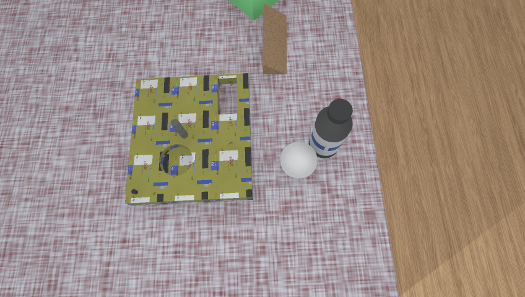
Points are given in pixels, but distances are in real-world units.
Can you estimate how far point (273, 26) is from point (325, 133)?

26cm

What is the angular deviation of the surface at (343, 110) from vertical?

90°

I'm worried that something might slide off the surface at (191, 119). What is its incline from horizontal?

0°

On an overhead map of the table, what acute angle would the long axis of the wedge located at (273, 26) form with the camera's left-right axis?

89°

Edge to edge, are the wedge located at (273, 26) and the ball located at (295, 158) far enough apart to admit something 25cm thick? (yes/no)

no

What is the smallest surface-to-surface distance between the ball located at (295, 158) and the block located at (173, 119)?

5cm

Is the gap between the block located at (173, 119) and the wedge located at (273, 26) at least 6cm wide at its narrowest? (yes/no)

no

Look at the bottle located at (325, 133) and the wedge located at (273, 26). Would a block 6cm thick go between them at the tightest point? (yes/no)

yes

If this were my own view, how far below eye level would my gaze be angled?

72°

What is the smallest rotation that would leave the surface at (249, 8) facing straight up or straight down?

90°

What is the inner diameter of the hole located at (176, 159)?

5cm

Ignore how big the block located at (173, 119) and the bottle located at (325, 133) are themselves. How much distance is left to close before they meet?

10cm

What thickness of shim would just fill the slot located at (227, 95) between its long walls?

3cm

